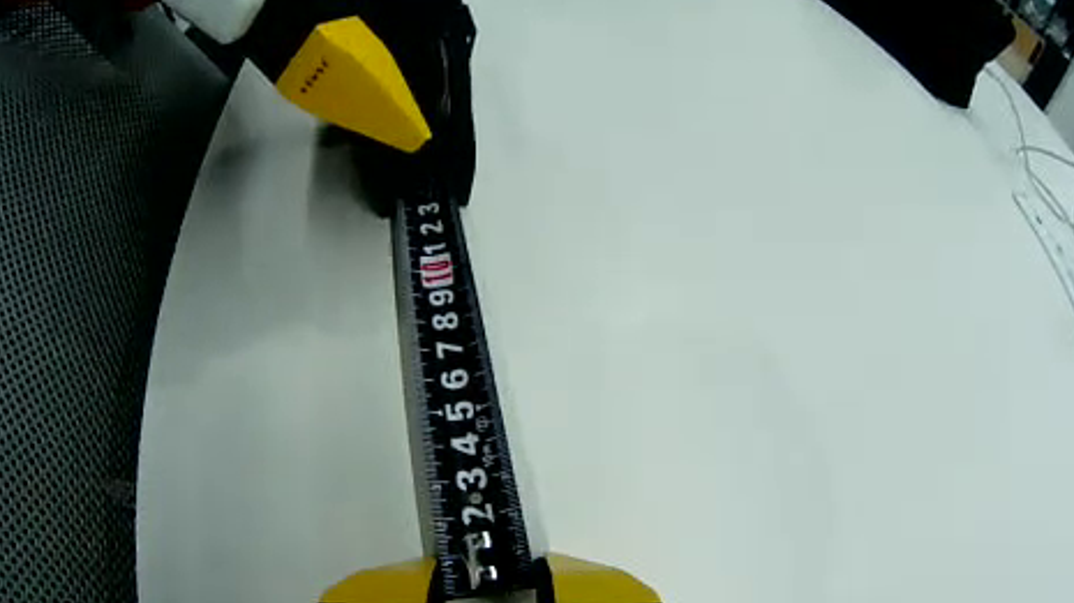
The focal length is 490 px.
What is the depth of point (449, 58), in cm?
14.1
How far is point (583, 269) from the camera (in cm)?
17.2
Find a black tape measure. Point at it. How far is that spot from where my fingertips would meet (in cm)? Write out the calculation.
Where the fingertips would meet: at (490, 554), depth ≈ 12.5 cm
Black tape measure: at (460, 442), depth ≈ 13.1 cm
Ahead = object depth − fingertip depth = 13.1 − 12.5 = 0.6 cm
Right of the fingertips ≈ -0.8 cm
Down from the fingertips ≈ -3.1 cm
Straight-line distance = √(ahead² + right² + down²) = √(0.6² + (-0.8)² + (-3.1)²) = 3.3 cm
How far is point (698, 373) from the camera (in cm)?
15.0
